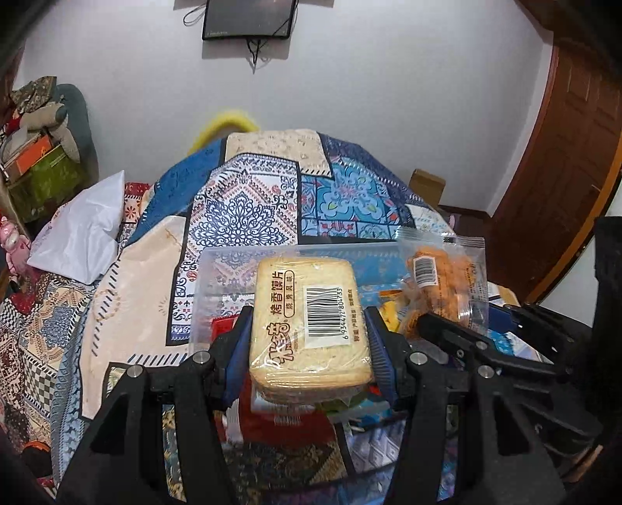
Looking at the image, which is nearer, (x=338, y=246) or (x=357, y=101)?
(x=338, y=246)

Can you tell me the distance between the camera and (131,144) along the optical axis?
956 mm

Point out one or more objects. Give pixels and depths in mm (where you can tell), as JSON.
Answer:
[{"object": "toast pack", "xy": [309, 322], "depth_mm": 101}, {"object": "clear bin", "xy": [217, 272]}]

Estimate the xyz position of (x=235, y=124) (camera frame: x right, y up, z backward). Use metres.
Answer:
(-0.383, 0.637, -1.038)

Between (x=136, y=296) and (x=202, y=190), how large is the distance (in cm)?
18.3

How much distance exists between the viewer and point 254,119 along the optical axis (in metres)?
1.052

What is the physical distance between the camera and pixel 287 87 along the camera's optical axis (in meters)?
0.959

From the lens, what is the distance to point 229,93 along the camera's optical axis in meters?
0.926

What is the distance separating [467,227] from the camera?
1628 millimetres

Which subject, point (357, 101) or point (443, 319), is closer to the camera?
point (443, 319)

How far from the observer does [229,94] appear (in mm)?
930

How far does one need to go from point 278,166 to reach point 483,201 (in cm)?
203.5

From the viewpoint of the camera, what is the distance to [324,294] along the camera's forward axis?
113mm

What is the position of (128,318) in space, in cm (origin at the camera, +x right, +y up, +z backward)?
(-21.8, -8.1, -21.4)

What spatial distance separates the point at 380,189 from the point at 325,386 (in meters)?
0.436

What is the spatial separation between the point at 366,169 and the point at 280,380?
0.487 metres

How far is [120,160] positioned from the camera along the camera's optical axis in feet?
3.255

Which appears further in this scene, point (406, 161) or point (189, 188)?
point (406, 161)
